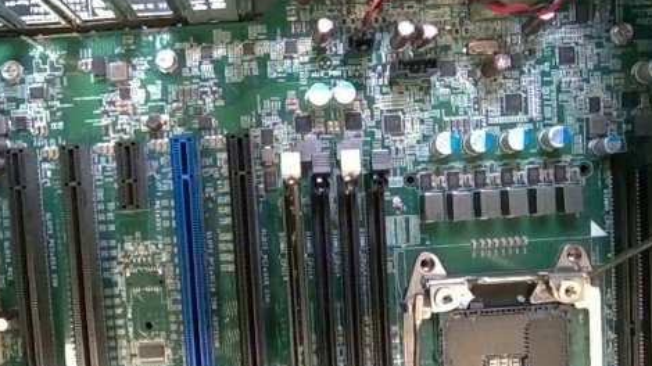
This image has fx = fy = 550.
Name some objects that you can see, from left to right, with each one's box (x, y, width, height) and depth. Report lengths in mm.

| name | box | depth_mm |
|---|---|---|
| white plastic connector | [280, 151, 21, 32] | 192 |
| white plastic connector | [340, 148, 22, 34] | 190 |

